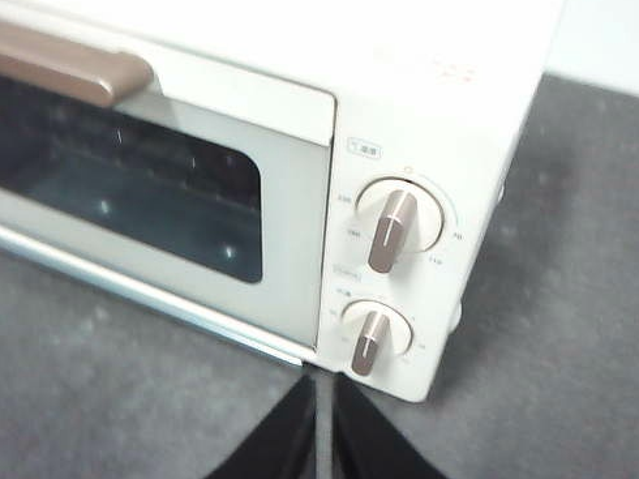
So which is further, pixel 459,110 or pixel 635,456? pixel 635,456
Between pixel 522,63 and pixel 55,417, which is nearer the lens? pixel 522,63
Can you tell how far pixel 408,188 is from the camera? [mm] Digits only. 227
I'd like to know the distance between pixel 635,456 and pixel 55,417. [mm] Digits only. 330
